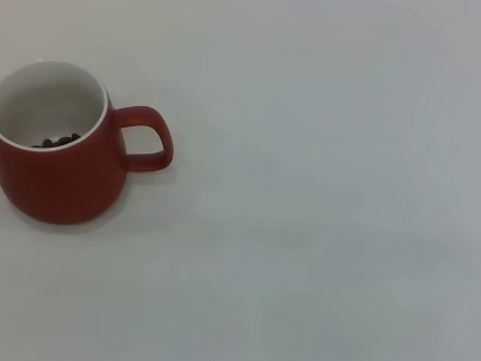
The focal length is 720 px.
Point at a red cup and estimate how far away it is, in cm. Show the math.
Location: (68, 184)
Edge pixels: (21, 68), (115, 199)
Size in pixels = √((115 - 21)² + (199 - 68)²) = 161 px
Physical size ≈ 10.8 cm
Depth = focal length · physical size / size in pixels = 720 · 10.8 / 161 = 48.3 cm
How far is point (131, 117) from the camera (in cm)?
50.2
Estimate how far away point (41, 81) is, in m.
0.502
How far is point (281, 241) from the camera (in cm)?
53.3
